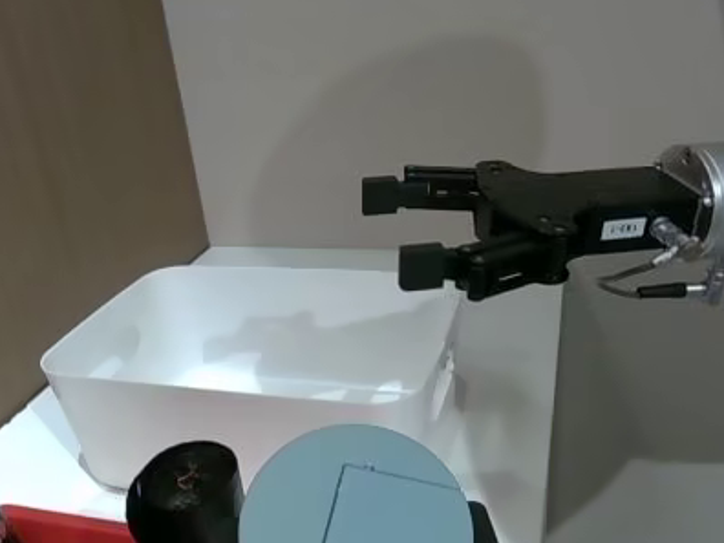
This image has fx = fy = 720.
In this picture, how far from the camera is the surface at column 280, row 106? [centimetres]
That's 92.3 centimetres.
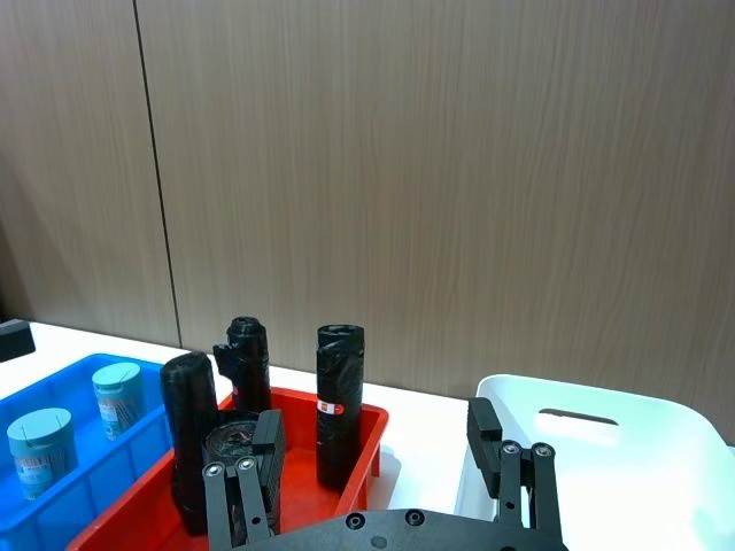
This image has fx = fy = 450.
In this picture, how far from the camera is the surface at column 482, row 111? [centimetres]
That's 50.4 centimetres.
